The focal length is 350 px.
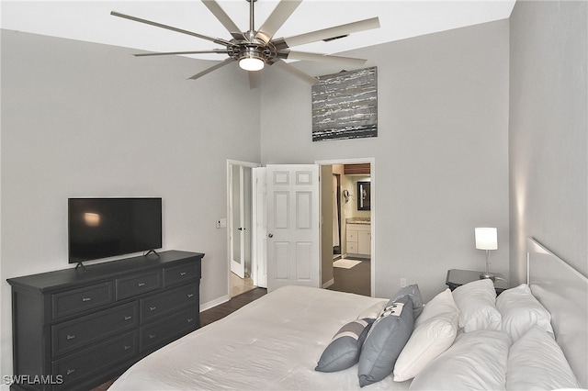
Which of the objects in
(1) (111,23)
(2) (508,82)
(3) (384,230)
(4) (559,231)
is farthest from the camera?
(3) (384,230)

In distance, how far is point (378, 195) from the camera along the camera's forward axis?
4770 mm

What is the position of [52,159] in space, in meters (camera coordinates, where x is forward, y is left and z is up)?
(3.20, 2.22, 0.33)

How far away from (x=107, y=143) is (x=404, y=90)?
364cm

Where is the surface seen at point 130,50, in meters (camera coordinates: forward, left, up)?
(3.86, 1.82, 1.60)

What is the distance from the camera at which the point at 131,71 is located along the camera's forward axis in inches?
153

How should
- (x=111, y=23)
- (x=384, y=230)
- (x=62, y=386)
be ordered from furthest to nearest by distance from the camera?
(x=384, y=230), (x=111, y=23), (x=62, y=386)

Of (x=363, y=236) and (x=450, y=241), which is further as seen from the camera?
(x=363, y=236)

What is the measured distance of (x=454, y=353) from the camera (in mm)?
1513

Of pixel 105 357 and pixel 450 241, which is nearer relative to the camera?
pixel 105 357

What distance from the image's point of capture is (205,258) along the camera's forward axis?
15.7 feet

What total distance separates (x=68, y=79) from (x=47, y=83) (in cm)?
20

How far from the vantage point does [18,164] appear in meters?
2.97

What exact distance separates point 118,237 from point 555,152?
3.67 meters

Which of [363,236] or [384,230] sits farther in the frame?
[363,236]

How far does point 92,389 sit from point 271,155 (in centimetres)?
383

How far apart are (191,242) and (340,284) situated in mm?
2789

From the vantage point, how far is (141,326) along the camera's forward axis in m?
3.31

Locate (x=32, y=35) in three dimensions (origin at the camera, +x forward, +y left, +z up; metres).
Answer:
(3.09, 2.32, 1.42)

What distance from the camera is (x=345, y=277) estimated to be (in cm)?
652

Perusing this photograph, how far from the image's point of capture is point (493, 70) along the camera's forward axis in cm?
407

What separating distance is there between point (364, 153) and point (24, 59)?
386cm

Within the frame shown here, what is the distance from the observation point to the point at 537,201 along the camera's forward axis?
2422mm
